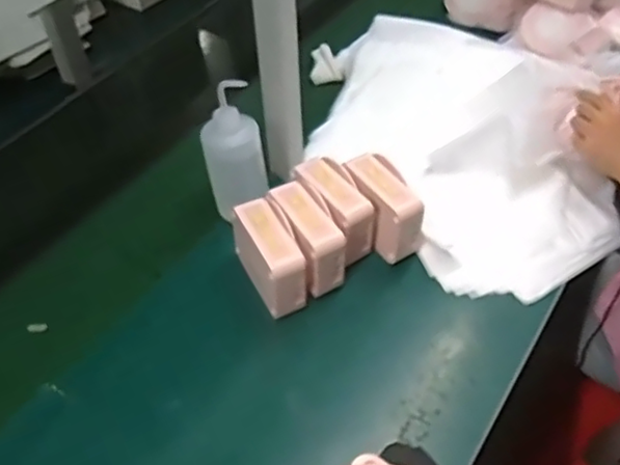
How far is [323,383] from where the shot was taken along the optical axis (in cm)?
74.6

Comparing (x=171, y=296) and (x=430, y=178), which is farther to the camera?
(x=430, y=178)

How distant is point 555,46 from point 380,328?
58.9 cm

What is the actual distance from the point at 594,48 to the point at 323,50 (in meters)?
0.447

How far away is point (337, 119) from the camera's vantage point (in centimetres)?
103.1

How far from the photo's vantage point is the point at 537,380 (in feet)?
4.385

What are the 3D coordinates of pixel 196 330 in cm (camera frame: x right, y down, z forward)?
(-13.7, 11.9, 80.4)

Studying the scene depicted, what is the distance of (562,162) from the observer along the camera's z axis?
940 mm

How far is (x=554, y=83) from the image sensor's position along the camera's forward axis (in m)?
0.916

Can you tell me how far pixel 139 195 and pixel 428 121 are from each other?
1.466 ft

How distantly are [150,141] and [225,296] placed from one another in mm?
386

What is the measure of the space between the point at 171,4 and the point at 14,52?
351 mm

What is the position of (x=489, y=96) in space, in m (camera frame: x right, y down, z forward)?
(0.257, -0.196, 0.949)

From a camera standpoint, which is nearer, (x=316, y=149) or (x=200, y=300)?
(x=200, y=300)

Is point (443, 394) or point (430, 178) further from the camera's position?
point (430, 178)

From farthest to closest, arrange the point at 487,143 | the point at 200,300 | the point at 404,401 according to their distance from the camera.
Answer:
the point at 487,143 → the point at 200,300 → the point at 404,401

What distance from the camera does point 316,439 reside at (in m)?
0.707

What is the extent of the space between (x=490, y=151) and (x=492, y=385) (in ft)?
1.125

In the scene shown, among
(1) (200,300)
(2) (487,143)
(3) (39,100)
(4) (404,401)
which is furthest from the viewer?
(3) (39,100)

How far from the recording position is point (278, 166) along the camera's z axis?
3.133 feet

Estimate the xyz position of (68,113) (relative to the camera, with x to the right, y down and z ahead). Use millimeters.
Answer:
(-372, -183, 1019)

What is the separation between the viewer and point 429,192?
3.107ft

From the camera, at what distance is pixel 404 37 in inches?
43.77
